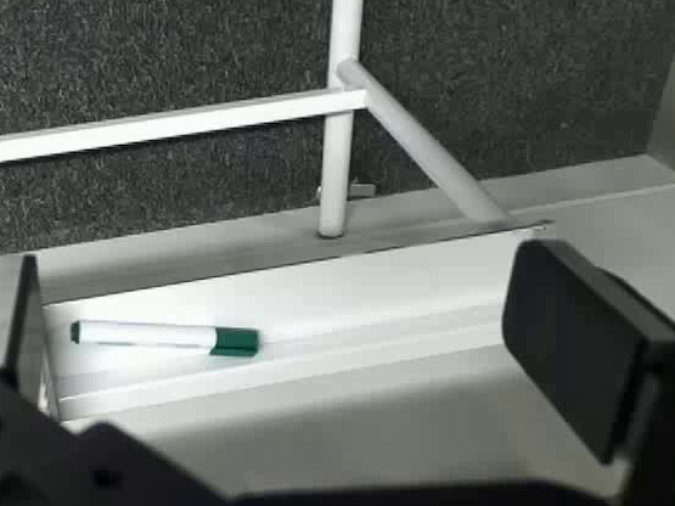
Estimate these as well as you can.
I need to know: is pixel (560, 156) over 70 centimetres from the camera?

yes

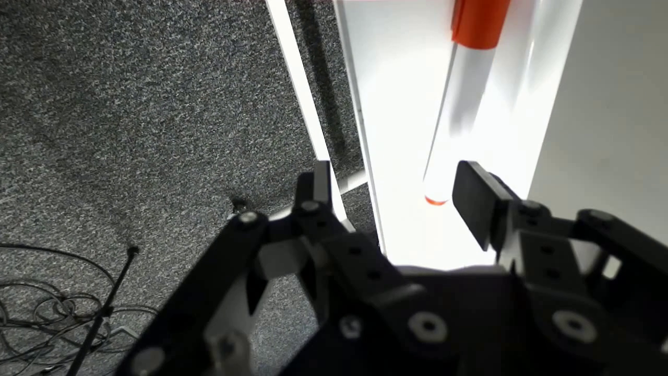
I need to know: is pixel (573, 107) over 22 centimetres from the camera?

yes

